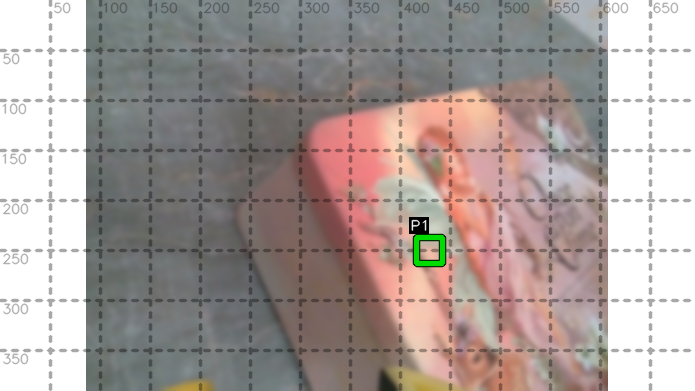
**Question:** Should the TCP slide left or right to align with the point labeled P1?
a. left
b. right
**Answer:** b.

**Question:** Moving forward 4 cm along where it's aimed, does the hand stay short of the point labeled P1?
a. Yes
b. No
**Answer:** a.

